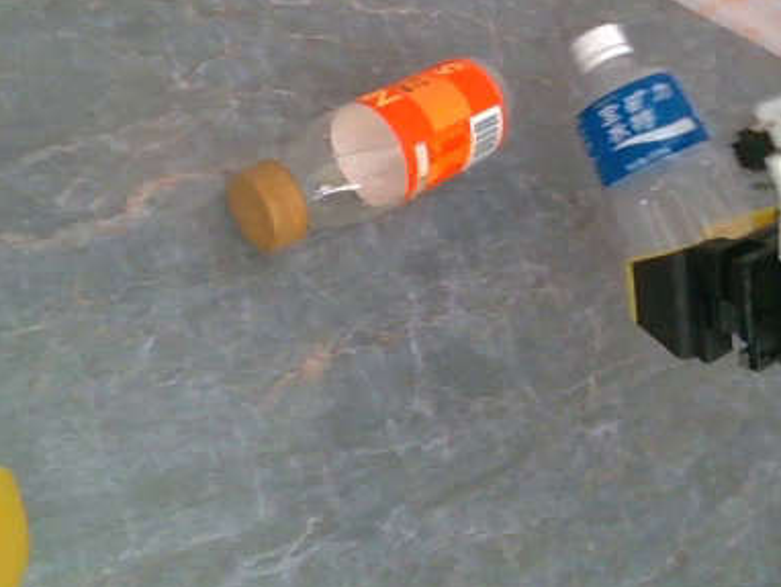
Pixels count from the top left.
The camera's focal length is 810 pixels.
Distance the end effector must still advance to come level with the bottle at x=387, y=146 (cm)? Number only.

29.0

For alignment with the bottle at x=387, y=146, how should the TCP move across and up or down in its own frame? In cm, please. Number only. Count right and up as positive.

(-1.7, -6.9)

